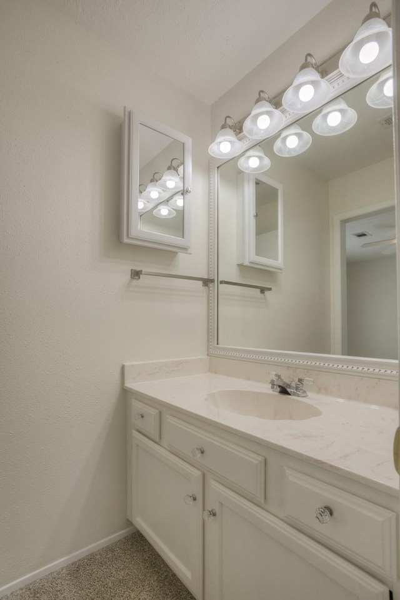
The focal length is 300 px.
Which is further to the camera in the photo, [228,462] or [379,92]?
[379,92]

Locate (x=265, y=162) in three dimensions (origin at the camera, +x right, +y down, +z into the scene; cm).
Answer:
(35, -72, 157)

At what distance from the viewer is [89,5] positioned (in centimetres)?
131

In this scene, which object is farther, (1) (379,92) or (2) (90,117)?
(2) (90,117)

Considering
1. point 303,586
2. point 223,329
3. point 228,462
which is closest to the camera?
point 303,586

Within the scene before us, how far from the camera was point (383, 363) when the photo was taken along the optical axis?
109 cm

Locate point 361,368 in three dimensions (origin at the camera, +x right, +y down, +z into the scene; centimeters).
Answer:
(62, 26, 114)

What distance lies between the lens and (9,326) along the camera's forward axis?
3.84ft

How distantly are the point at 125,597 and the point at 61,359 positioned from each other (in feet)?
3.01

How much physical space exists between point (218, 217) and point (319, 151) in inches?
26.4

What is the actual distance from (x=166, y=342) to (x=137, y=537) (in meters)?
0.93

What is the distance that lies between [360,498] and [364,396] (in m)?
0.57

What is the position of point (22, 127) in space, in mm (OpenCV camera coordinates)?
(-729, -710, 1227)

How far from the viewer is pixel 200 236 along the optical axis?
1.82 meters

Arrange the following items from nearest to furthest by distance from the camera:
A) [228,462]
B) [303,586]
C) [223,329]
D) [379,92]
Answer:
[303,586] → [228,462] → [379,92] → [223,329]

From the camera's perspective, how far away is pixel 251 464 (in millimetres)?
824

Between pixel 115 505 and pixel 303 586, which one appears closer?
pixel 303 586

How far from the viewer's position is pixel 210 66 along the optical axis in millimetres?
1610

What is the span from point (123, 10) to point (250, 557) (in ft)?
6.95

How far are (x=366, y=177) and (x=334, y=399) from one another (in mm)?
888

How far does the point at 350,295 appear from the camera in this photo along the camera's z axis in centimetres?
121

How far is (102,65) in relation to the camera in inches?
57.3

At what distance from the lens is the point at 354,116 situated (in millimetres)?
1216
